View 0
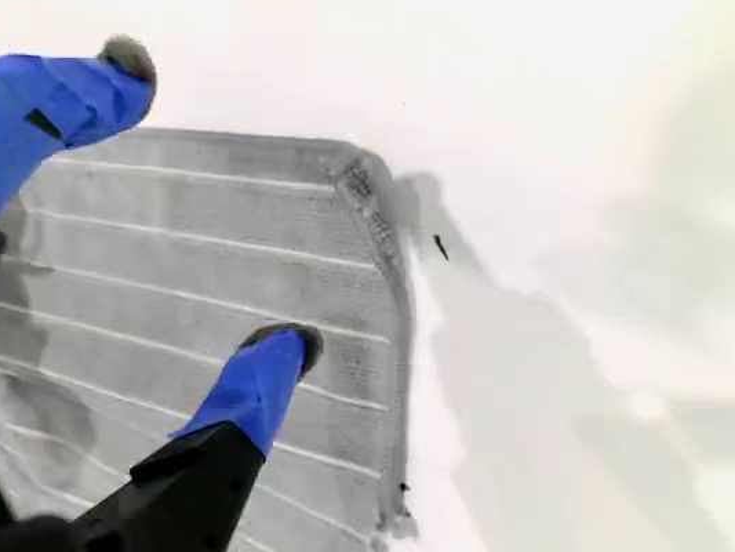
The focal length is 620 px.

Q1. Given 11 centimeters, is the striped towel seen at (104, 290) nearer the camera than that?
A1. nope

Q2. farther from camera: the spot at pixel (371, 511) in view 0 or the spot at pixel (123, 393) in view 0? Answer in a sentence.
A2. That's the spot at pixel (123, 393) in view 0.

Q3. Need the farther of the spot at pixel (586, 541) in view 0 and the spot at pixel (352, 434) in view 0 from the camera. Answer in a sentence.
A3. The spot at pixel (352, 434) in view 0 sits farther back.

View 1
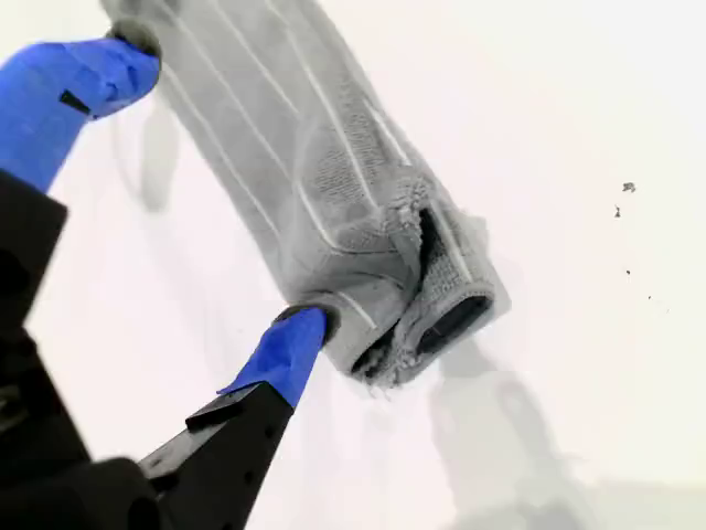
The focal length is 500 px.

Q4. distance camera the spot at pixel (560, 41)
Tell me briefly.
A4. Estimated at 16.1 centimeters.

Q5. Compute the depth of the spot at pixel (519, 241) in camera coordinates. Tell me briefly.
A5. Somewhere near 17.4 centimeters.

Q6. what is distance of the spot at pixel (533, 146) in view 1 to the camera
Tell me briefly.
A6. Roughly 16.8 centimeters from the viewpoint.

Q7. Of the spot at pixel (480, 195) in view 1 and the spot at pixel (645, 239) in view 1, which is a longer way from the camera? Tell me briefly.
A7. The spot at pixel (480, 195) in view 1.

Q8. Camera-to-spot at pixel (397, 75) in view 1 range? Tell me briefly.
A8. Maybe 18.9 centimeters.

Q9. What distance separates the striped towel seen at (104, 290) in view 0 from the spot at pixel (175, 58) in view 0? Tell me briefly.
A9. Around 10.4 centimeters, point to point.

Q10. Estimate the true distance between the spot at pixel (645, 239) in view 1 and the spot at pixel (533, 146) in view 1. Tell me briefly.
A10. Around 4.6 centimeters, point to point.

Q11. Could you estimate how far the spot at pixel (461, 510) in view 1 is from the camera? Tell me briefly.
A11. Depth: 19.0 centimeters.

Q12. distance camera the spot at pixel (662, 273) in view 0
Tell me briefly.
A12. Somewhere near 16.7 centimeters.

